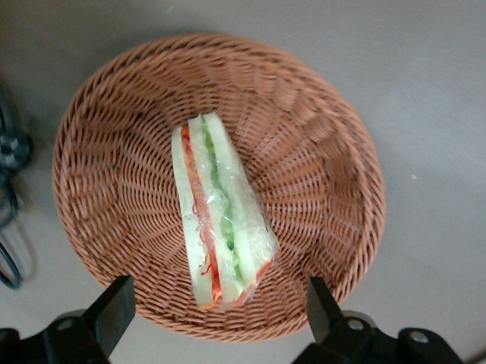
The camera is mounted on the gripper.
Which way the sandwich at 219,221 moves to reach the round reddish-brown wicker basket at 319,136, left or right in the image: right.
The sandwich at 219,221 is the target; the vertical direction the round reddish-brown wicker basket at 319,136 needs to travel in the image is down.
